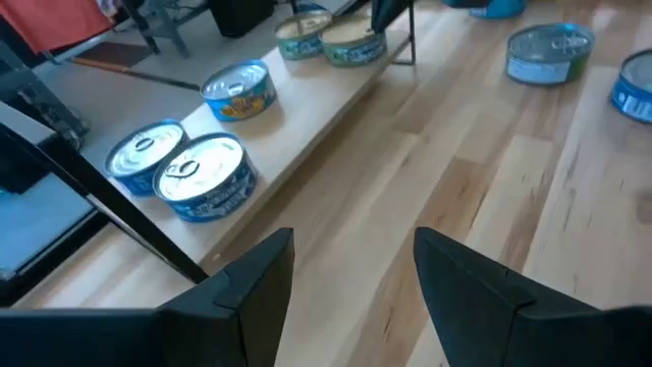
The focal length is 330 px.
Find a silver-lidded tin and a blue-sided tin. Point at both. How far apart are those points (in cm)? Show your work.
Silver-lidded tin: at (548, 47), depth ≈ 36.7 cm
Blue-sided tin: at (238, 91), depth ≈ 37.0 cm
Offset in the image plane ≈ 35.1 cm
Depth offset = 37.0 − 36.7 = 0.3 cm
Total distance = √(offset in the image plane² + depth offset²) = √(35.1² + 0.3²) = 35.1 cm
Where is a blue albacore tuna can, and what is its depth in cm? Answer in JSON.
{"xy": [134, 158], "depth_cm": 32.8}
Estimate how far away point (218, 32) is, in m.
3.451
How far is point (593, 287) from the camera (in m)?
0.218
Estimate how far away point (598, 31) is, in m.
0.419
